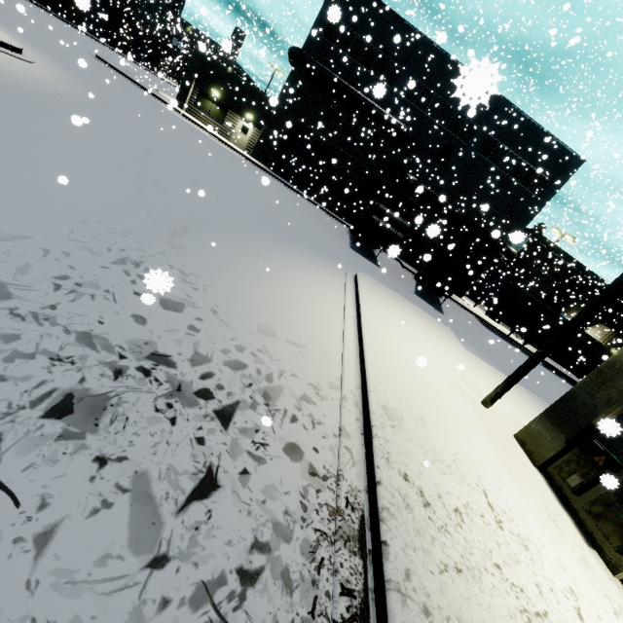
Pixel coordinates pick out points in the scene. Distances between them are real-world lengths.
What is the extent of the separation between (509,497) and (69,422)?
6245mm

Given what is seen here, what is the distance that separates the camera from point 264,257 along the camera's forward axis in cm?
890

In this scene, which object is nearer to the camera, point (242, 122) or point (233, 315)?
point (233, 315)

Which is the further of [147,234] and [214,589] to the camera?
[147,234]

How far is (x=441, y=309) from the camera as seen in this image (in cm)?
2025

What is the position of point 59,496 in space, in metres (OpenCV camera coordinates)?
(-1.78, 1.32, 2.21)

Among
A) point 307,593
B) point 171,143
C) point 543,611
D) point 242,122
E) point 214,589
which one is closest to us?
point 214,589

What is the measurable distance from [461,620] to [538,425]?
5.85 metres

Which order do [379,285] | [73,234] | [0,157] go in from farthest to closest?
[379,285], [0,157], [73,234]

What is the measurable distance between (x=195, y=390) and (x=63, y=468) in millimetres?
1403

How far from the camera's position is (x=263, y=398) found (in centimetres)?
418

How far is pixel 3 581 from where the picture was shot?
1.78m

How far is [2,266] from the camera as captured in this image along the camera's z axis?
3.53 meters

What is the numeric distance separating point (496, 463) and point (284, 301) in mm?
5351

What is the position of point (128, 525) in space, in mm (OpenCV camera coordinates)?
(-1346, 1576, 2297)

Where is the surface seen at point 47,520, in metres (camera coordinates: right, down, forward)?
(-1.76, 1.39, 2.08)

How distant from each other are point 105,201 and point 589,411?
35.3 feet

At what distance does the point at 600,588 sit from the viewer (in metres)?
4.51

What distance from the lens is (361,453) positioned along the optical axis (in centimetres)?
428

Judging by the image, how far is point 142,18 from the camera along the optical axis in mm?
49375

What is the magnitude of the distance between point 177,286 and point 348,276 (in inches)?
325

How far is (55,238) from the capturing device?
14.6ft

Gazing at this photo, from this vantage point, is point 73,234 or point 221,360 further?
point 73,234
